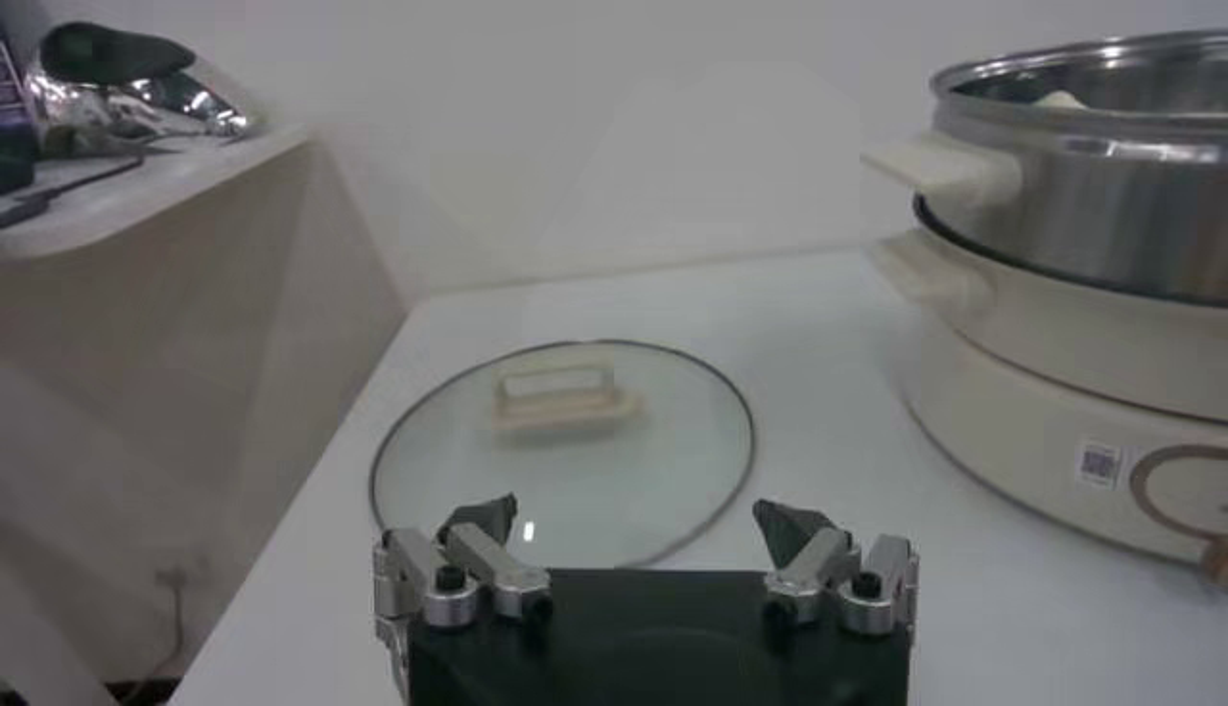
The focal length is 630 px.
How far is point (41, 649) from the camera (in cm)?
107.6
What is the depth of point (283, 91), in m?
0.655
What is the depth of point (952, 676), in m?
0.297
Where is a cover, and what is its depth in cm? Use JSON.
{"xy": [561, 442], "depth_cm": 47.6}
